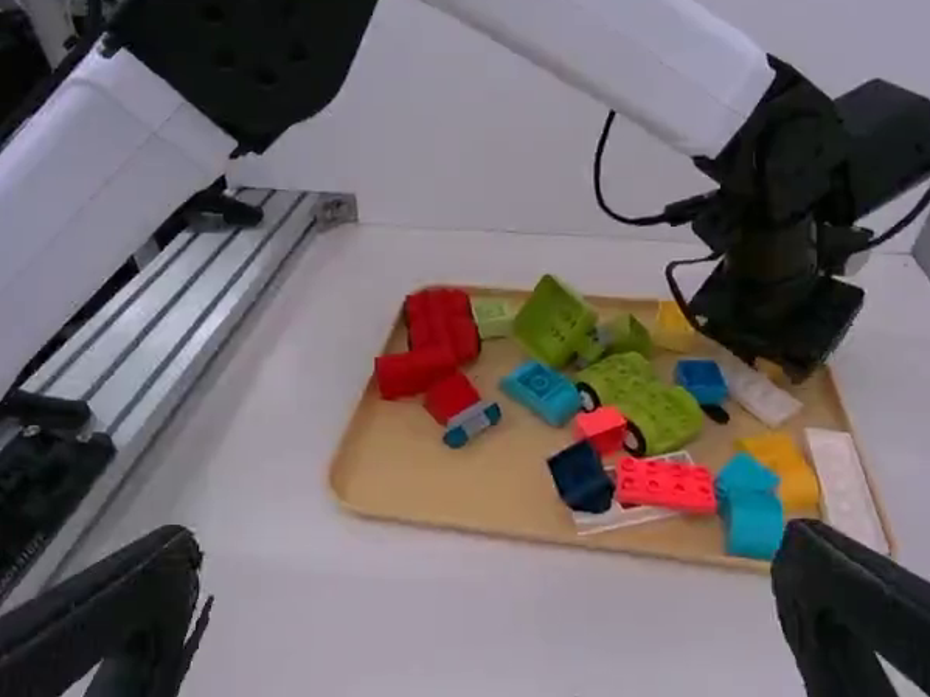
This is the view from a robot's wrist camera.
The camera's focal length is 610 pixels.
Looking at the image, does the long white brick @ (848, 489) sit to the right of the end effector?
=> Yes.
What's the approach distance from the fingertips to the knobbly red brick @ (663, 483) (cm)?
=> Approx. 24.9 cm.
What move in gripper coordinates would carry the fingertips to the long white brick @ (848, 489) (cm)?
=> 24.4 cm right, 20.2 cm down, 25.4 cm forward.
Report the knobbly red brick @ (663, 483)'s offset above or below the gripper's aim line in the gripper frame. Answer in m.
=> 0.192 m down.
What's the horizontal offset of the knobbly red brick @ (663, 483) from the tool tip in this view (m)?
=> 0.116 m right.
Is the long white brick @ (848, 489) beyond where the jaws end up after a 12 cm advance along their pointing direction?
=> Yes.
